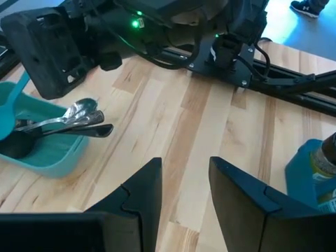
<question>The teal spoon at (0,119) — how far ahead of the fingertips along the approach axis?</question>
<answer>Looks like 18.3 centimeters.</answer>
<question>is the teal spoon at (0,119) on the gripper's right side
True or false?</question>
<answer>False</answer>
